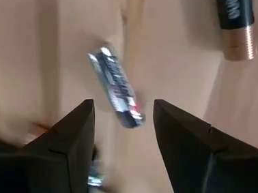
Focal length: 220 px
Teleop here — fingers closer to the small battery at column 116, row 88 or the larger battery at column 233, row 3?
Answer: the small battery
